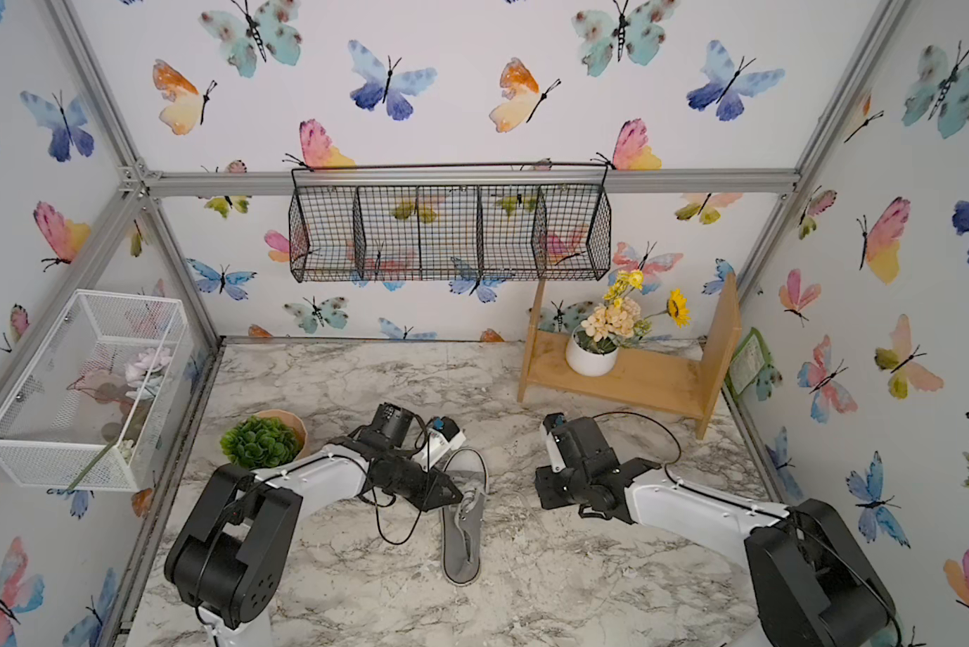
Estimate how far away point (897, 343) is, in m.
0.775
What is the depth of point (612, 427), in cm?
108.3
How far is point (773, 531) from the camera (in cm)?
47.8
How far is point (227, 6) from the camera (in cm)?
77.1
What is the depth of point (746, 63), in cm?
83.3
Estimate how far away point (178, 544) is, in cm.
50.3
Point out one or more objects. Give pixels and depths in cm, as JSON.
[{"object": "flowers in white pot", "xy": [594, 347], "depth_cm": 102.1}, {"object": "wooden shelf rack", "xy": [688, 380], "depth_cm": 106.5}]
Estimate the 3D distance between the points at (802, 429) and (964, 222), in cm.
45.3
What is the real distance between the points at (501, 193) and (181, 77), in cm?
55.4
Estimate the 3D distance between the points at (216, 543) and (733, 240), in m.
1.073
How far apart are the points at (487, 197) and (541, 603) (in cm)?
70.6
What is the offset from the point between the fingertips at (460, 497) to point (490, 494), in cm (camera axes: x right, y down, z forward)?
5.7, 0.8, 6.7
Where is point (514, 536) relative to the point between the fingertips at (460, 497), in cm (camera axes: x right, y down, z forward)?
9.5, 7.3, 2.5
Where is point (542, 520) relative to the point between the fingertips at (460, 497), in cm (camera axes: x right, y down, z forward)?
14.9, 5.1, 4.8
